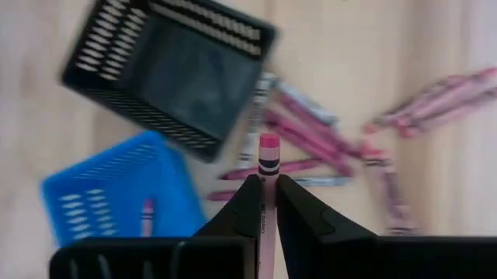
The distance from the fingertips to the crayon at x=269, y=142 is 2 cm.
